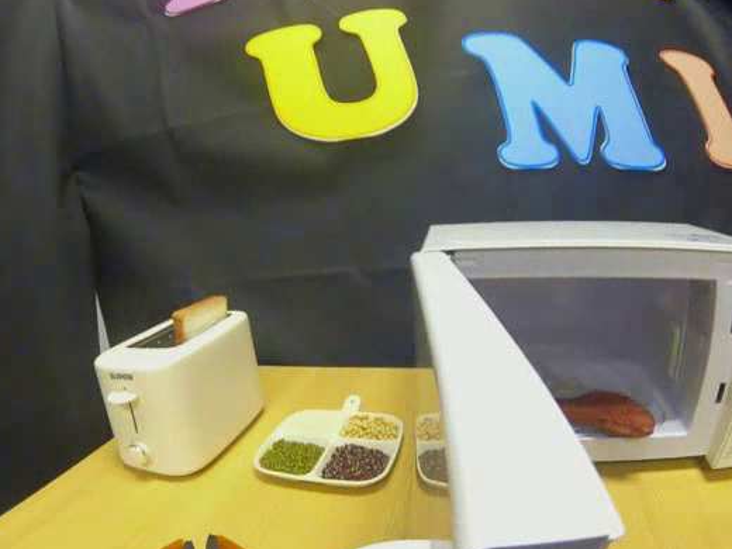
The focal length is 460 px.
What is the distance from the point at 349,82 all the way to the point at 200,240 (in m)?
0.449

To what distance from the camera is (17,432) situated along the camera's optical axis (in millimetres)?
587

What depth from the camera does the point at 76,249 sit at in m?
0.779

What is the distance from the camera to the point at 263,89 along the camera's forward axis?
31.59 inches

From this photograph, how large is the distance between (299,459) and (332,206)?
1.668ft

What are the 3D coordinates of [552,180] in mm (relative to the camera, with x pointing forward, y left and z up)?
(766, -344, 200)

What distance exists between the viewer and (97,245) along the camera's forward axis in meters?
0.824

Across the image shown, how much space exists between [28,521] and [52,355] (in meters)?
0.454

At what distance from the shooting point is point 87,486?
40.7 centimetres

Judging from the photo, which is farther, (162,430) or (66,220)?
(66,220)

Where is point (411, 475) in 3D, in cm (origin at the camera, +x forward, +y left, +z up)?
(42.9, -5.9, -22.5)

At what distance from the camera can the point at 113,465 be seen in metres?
0.456

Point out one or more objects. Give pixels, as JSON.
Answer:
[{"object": "microwave door", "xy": [508, 470]}, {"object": "food", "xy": [608, 413]}]

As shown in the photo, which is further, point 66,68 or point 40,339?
point 66,68

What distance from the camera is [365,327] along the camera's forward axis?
82.1 centimetres

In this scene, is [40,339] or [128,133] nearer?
[40,339]

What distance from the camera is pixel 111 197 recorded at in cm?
81.2

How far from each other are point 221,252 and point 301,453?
495 mm
